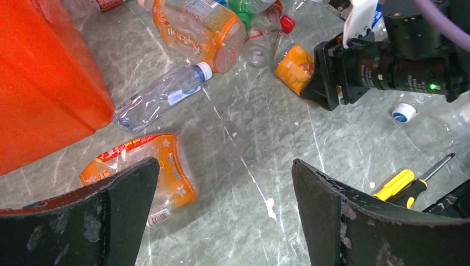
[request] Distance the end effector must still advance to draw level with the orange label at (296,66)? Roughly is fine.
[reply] 26 cm
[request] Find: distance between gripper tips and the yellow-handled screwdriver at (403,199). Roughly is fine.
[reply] 35 cm
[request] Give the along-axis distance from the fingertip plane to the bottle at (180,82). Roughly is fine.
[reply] 23 cm
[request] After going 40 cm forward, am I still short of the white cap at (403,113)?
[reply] no
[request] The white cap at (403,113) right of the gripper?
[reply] yes
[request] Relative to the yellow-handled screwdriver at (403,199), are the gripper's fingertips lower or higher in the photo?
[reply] higher
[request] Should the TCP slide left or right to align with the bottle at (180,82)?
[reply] left
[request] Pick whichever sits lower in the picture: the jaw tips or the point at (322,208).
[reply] the point at (322,208)
